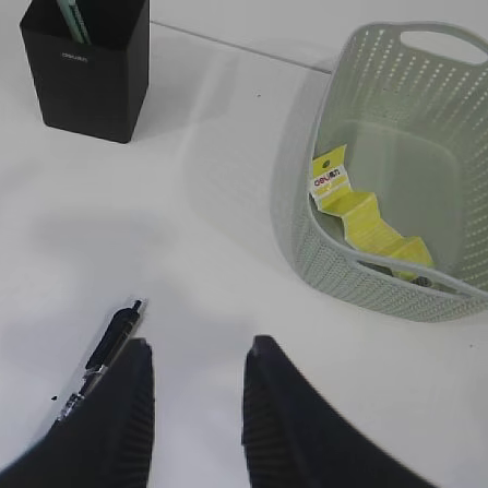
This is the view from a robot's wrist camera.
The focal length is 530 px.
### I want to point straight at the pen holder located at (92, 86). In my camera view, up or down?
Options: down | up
up

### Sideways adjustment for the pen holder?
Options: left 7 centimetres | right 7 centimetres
left 7 centimetres

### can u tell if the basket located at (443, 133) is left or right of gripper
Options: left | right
right

